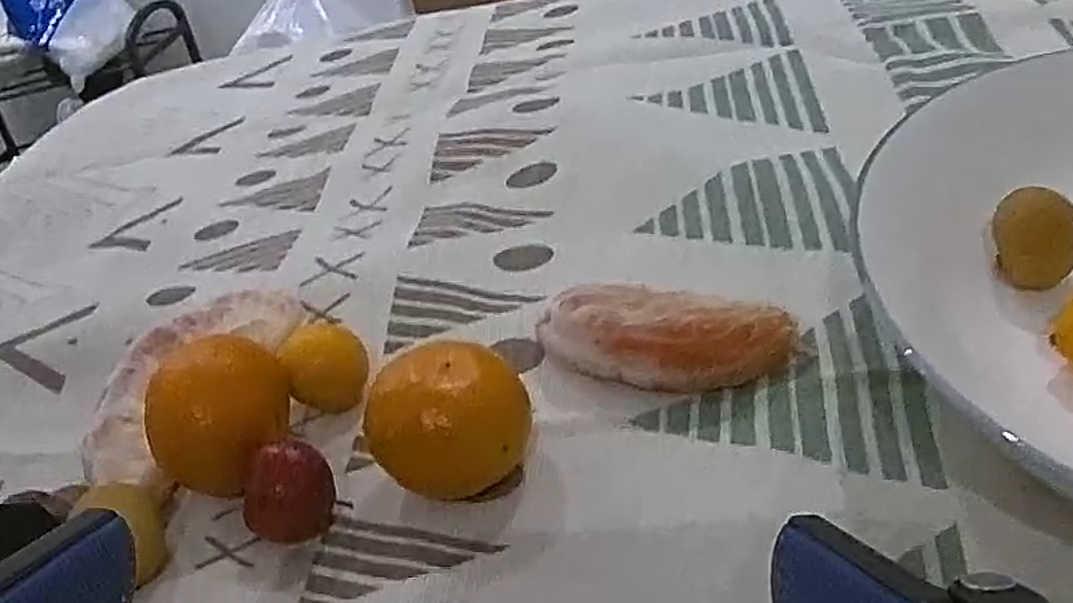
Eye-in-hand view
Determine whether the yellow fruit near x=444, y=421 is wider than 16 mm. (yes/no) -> yes
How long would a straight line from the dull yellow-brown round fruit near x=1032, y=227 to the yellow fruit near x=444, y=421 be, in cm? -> ~15.7 cm
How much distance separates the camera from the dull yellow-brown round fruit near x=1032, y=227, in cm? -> ~22.5 cm
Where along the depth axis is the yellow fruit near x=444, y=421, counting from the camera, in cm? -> ~22.5 cm
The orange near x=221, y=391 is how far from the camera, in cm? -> ~24.7 cm
